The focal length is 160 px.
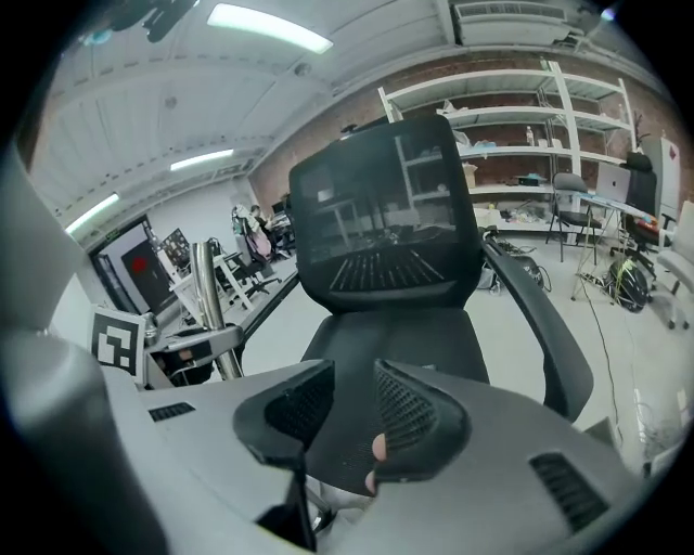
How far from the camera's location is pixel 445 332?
410 millimetres

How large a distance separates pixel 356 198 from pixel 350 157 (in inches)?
4.97

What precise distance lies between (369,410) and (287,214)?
3114 mm

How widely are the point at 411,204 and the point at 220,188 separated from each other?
578.8 cm

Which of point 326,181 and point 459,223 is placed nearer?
point 459,223

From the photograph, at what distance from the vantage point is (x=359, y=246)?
443 mm

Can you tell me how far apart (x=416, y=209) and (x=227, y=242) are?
5.575m

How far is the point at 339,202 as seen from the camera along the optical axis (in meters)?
0.436

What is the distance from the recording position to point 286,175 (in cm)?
355.8

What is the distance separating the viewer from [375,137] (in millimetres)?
358

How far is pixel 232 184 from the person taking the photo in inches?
155.21

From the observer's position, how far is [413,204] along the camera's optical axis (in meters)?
0.362

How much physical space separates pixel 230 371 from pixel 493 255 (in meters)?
0.515

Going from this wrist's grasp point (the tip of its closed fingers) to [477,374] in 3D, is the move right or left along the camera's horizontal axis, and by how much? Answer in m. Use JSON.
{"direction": "right", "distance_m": 0.287}

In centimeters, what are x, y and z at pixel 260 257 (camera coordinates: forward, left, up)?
(203.6, 122.2, 32.9)

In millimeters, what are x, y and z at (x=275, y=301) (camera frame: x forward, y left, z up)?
(417, 203, -54)

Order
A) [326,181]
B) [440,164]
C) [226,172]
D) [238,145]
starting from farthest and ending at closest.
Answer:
[226,172], [238,145], [326,181], [440,164]

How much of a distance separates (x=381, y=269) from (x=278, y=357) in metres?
1.188

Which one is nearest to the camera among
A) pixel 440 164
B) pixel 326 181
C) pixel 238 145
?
pixel 440 164

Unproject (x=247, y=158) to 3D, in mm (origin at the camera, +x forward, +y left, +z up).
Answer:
(3464, 2866, 3401)

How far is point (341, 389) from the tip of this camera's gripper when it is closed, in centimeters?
32.8

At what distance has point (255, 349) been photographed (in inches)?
52.23

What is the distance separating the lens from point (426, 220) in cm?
35.5

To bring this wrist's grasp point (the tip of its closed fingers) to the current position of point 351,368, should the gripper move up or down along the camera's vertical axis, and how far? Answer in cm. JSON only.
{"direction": "down", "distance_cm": 17.4}

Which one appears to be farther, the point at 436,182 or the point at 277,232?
the point at 277,232

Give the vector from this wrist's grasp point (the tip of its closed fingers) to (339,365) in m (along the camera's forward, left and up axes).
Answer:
(0.312, 0.025, -0.175)

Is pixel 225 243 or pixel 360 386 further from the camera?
pixel 225 243
